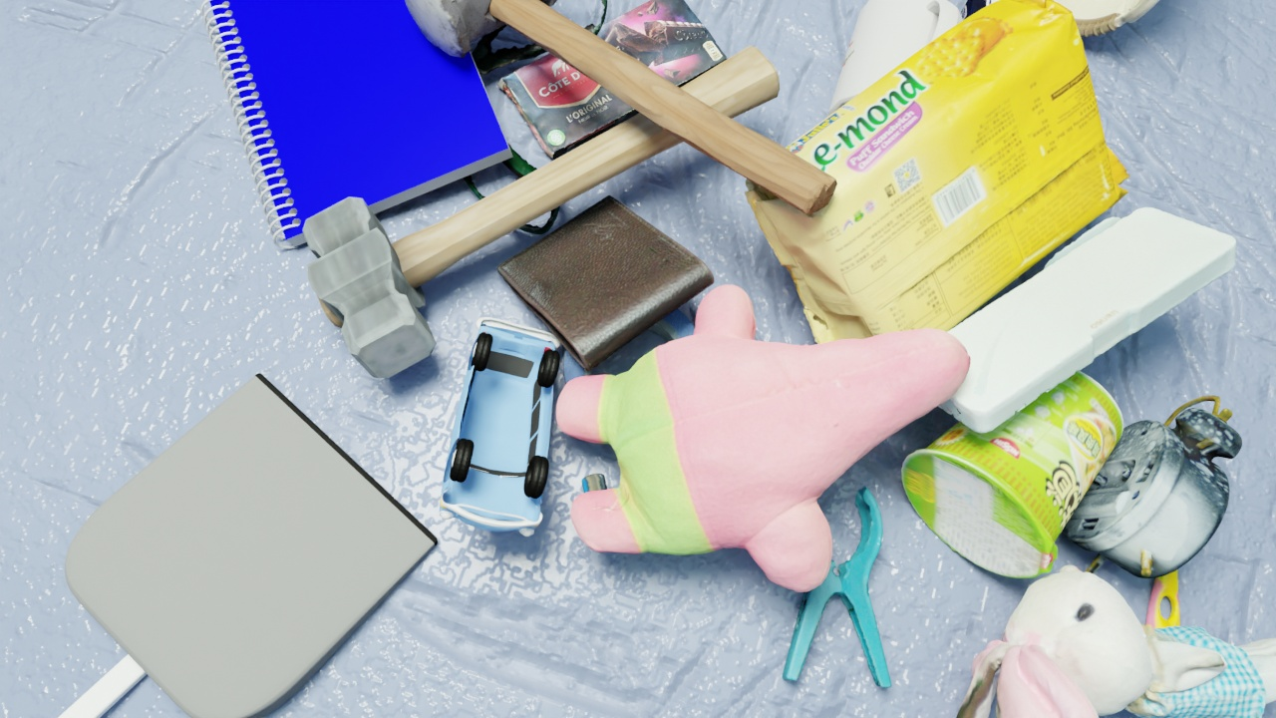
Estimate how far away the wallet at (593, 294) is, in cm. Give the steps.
Edges: (545, 323), (668, 236)
Actual size ≈ 9.7 cm
Size in pixels = √((668 − 545)² + (323 − 236)²) = 151 px
Focal length ≈ 910 px
Depth = focal length × actual size ÷ size in pixels = 910 × 9.7 ÷ 151 = 58.5 cm
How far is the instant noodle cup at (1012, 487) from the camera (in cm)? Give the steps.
Edges: (910, 504), (1121, 414)
Actual size ≈ 14.0 cm
Size in pixels = √((1121 − 910)² + (504 − 414)²) = 229 px
Depth = focal length × actual size ÷ size in pixels = 910 × 14.0 ÷ 229 = 55.6 cm
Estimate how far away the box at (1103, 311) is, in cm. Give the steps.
Edges: (942, 405), (1207, 227)
Actual size ≈ 19.6 cm
Size in pixels = √((1207 − 942)² + (405 − 227)²) = 319 px
Depth = focal length × actual size ÷ size in pixels = 910 × 19.6 ÷ 319 = 55.9 cm
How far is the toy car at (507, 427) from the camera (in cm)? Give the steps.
Edges: (519, 326), (489, 531)
Actual size ≈ 12.3 cm
Size in pixels = √((519 − 489)² + (531 − 326)²) = 207 px
Depth = focal length × actual size ÷ size in pixels = 910 × 12.3 ÷ 207 = 54.1 cm
